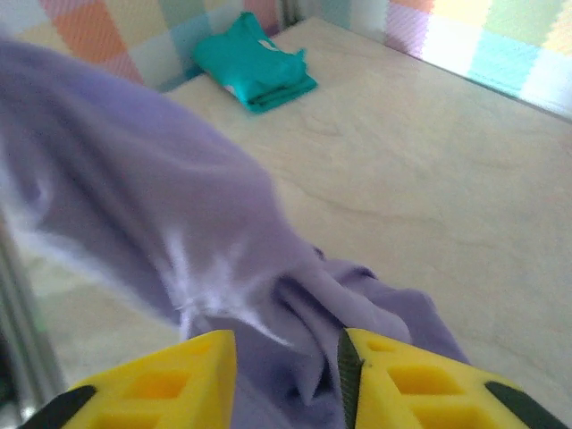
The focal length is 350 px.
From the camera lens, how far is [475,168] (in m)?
0.465

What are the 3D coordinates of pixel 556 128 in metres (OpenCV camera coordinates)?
(0.387, -0.123, 0.490)

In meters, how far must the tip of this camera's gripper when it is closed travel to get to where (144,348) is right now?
0.336

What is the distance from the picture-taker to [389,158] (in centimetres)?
49.4

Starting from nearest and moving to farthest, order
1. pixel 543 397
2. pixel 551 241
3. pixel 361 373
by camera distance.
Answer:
pixel 361 373
pixel 543 397
pixel 551 241

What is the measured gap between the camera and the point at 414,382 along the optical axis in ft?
0.238

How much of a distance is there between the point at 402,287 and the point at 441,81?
38.6 cm

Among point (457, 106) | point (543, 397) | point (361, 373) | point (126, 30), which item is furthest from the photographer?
point (126, 30)

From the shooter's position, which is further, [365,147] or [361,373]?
[365,147]

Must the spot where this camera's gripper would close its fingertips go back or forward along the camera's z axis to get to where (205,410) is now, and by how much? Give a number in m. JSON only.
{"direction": "back", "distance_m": 0.027}

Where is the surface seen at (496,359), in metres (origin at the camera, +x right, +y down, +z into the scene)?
(0.202, 0.136, 0.328)

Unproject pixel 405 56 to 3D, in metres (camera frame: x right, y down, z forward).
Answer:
(0.226, -0.290, 0.637)

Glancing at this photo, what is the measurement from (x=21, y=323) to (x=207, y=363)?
45.9cm

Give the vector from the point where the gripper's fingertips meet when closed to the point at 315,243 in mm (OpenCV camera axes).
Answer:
(39, -1, 335)

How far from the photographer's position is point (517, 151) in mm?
474

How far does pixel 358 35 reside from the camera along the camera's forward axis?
2.293 feet

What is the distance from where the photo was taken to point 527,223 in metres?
0.408

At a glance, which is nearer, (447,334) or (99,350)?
(447,334)

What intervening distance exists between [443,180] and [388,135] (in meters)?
0.111

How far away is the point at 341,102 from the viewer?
0.581 meters

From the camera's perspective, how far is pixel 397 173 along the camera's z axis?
47.7 cm

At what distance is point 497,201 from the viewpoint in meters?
0.431

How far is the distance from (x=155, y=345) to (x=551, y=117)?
2.003 feet

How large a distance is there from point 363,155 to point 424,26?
276mm

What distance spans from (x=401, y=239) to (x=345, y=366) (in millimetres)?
353

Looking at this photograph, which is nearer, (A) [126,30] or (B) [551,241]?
(B) [551,241]

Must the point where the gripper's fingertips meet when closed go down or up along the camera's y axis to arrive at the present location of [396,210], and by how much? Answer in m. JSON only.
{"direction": "up", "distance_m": 0.042}
